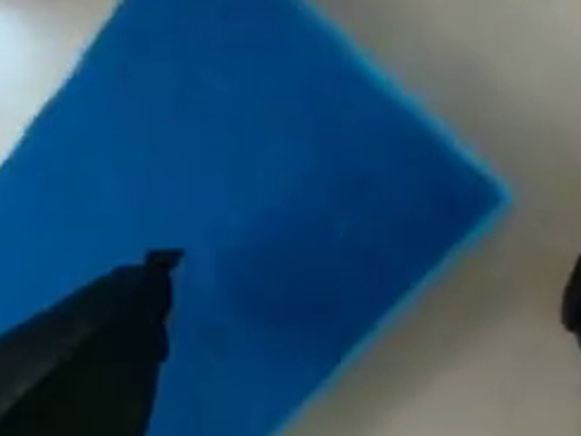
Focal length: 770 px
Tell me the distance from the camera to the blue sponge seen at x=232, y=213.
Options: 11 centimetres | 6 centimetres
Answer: 11 centimetres
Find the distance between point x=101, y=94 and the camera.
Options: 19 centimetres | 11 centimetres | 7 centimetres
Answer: 11 centimetres
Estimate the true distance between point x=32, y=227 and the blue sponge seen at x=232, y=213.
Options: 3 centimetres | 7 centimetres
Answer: 3 centimetres
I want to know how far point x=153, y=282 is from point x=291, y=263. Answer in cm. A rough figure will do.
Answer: 2 centimetres
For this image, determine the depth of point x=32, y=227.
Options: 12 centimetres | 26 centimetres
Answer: 12 centimetres
